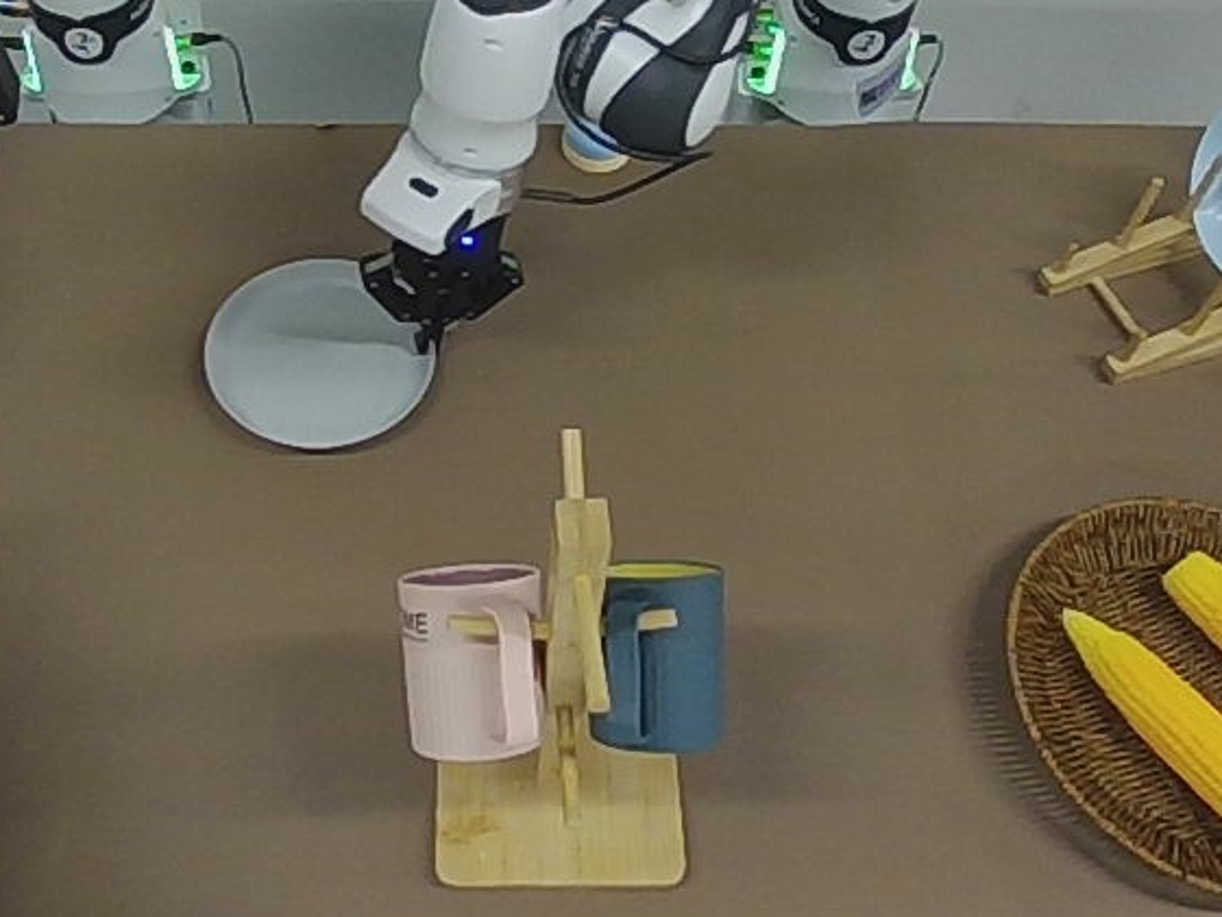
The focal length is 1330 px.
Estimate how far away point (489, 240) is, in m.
0.974
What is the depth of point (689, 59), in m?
0.864
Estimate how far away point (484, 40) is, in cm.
82.7
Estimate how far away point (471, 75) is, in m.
0.845
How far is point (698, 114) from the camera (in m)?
0.886
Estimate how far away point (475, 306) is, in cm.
105.8
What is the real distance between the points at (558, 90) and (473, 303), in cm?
20.4
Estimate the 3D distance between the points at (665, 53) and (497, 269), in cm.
23.9
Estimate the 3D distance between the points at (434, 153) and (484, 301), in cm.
18.0
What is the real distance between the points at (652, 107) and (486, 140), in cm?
11.1
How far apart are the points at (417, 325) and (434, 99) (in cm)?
24.0
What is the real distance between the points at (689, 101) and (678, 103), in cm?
0.8
